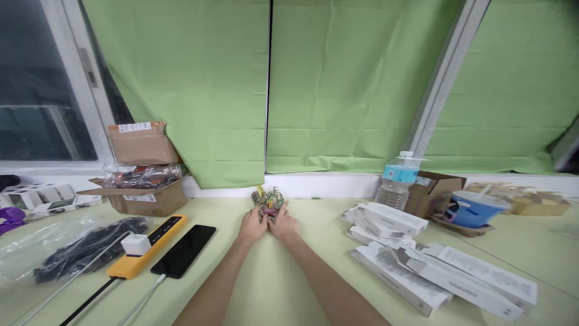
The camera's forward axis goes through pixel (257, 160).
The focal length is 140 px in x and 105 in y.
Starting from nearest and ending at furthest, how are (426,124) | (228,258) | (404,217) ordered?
(228,258), (404,217), (426,124)

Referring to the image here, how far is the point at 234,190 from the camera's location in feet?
2.40

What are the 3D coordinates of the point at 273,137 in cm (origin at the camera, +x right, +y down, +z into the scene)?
(7.7, -14.3, 66.6)

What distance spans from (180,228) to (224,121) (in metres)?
0.53

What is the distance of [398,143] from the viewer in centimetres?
70.8

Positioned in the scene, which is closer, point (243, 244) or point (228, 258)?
point (228, 258)

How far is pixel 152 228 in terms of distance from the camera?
465 mm

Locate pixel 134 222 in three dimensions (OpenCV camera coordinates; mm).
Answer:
(-384, 257, 444)

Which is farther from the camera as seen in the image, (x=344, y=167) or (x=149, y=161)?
(x=344, y=167)

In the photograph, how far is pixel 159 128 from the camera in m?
0.54

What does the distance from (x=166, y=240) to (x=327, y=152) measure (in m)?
0.77

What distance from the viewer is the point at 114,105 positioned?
614mm

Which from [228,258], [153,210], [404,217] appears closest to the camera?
[228,258]

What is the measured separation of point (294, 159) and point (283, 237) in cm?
45.6

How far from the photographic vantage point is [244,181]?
630mm

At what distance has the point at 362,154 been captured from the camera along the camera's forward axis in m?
0.73

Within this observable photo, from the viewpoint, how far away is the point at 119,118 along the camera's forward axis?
634 mm

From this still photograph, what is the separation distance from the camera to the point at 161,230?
427 millimetres

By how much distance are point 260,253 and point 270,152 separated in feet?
1.65

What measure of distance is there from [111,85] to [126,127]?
0.825 ft

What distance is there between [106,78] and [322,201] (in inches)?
44.52

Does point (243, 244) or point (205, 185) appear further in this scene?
point (205, 185)

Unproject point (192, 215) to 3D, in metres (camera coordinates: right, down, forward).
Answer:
(-0.248, 0.281, 0.542)
